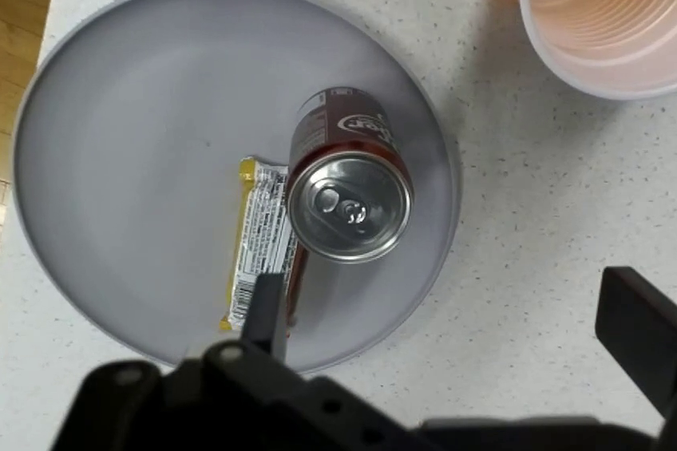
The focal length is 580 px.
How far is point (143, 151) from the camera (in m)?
0.347
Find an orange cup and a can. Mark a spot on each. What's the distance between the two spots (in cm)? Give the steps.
Orange cup: at (641, 13), depth ≈ 25.6 cm
Can: at (350, 183), depth ≈ 24.3 cm
Difference across the image ≈ 14.9 cm
Depth difference = 25.6 - 24.3 = 1.3 cm
Straight-line distance = √(difference across the image² + depth difference²) = √(14.9² + 1.3²) = 15.0 cm
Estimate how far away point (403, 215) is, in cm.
25.4
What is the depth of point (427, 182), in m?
0.350
